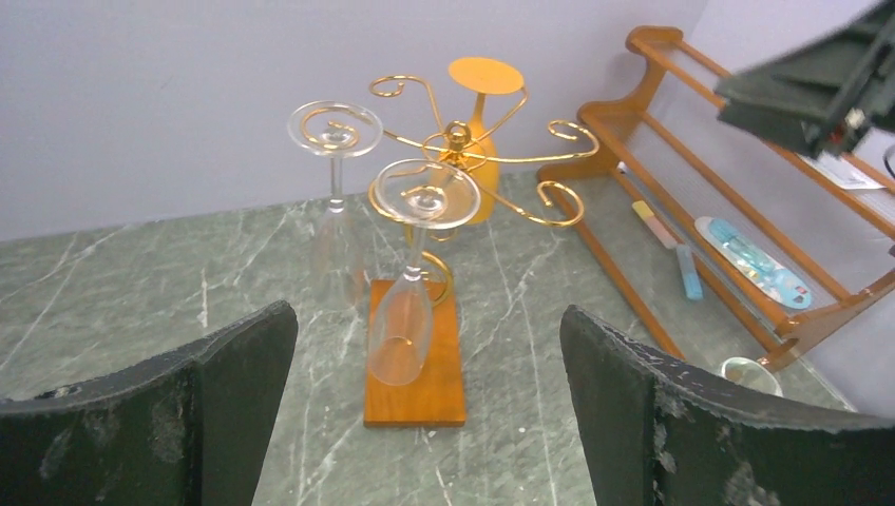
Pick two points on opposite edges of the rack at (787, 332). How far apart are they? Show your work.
Actual size ≈ 49.3 cm
Opposite edges: (606, 101), (860, 312)
Size in pixels = √((860 − 606)² + (312 − 101)²) = 330 px
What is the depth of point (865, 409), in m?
0.68
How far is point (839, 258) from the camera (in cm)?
67.1
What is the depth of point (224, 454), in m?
0.10
